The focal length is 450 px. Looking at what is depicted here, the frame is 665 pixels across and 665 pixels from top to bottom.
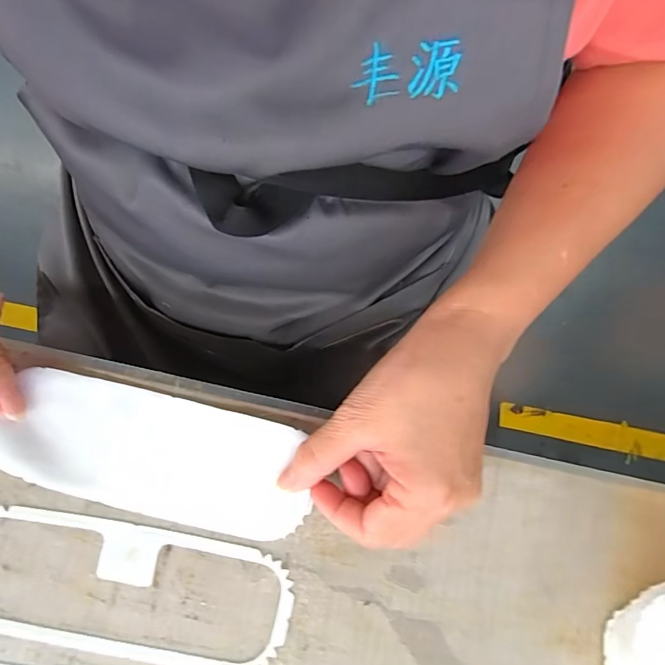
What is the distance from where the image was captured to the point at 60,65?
0.196 m

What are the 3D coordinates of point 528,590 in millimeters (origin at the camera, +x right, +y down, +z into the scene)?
(111, 151, 258)

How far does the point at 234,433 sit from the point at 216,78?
17.9 centimetres

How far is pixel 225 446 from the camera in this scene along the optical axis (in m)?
0.257

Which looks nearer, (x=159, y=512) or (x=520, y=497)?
(x=159, y=512)

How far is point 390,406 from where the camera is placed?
0.218 meters

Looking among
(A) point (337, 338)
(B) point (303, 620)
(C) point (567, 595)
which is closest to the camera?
(B) point (303, 620)

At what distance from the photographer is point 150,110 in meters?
0.205

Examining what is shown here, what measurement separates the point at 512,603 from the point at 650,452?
103.8cm

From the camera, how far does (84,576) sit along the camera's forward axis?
0.735ft

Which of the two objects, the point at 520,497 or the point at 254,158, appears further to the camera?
the point at 520,497

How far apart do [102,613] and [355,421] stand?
181mm

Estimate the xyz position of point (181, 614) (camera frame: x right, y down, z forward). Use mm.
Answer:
(-86, 161, 226)

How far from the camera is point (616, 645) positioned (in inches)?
9.81

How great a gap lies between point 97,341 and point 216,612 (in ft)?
0.860

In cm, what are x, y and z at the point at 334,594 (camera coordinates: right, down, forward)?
(0.0, 15.1, 24.1)

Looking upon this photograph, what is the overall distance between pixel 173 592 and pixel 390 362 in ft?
0.582

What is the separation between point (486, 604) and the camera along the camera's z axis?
0.252 metres

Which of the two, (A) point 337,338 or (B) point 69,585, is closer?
(B) point 69,585

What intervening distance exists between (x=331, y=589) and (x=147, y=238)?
249 millimetres

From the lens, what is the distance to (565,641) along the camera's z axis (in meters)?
0.251

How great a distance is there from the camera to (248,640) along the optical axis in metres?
0.226

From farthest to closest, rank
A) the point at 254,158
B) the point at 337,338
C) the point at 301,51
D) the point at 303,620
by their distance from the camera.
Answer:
the point at 337,338, the point at 303,620, the point at 254,158, the point at 301,51
